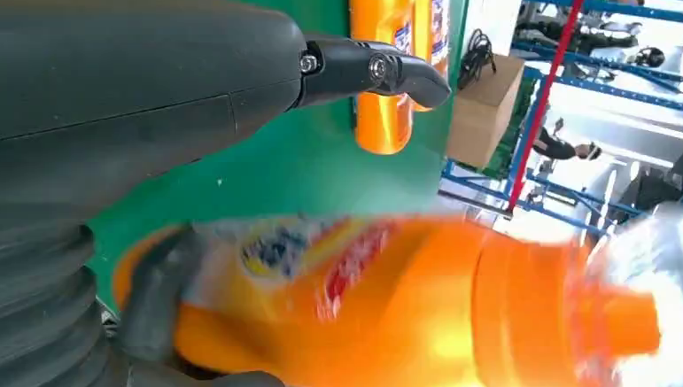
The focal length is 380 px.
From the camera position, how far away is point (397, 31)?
0.393 meters

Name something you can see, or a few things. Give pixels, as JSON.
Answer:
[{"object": "held bottle", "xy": [397, 314]}]

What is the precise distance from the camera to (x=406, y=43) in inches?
16.47

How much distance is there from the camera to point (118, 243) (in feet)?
0.918

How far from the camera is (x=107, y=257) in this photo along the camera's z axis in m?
0.277

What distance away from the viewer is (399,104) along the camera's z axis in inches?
18.46
